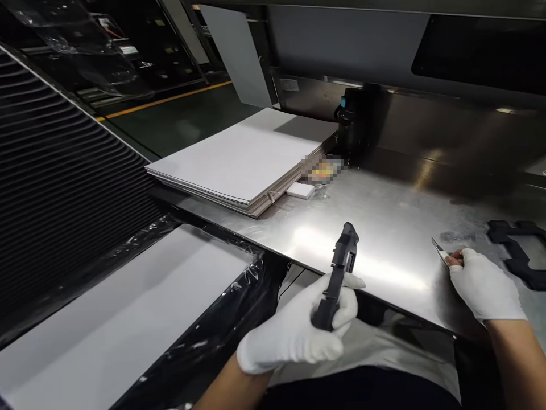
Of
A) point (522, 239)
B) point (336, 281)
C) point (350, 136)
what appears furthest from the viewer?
point (350, 136)

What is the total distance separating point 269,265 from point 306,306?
0.32m

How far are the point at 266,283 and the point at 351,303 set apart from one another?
33.2 centimetres

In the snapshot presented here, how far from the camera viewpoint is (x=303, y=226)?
1.441 feet

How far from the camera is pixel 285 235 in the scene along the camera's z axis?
17.34 inches

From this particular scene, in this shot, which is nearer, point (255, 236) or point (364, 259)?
point (364, 259)

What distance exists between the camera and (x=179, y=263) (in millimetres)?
610

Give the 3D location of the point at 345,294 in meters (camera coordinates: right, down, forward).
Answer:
(0.087, 0.148, 0.216)

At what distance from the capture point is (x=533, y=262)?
223 millimetres

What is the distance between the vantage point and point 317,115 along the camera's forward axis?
2.248ft

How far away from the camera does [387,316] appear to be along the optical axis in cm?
43.6

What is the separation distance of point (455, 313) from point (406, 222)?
23.8 centimetres

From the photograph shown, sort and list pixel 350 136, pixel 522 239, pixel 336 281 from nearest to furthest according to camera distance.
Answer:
pixel 336 281 < pixel 522 239 < pixel 350 136

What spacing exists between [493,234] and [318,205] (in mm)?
426

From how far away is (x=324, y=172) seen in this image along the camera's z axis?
57.9cm

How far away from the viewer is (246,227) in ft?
1.58

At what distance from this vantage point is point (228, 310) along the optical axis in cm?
46.0

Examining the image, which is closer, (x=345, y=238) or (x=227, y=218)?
(x=345, y=238)

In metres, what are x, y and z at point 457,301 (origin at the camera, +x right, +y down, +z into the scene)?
(0.321, 0.234, 0.249)

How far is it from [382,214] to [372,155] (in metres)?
0.34

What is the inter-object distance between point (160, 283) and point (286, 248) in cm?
34.6

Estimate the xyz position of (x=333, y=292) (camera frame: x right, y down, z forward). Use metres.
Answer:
(0.072, 0.140, 0.215)

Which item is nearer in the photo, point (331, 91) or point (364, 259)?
point (364, 259)
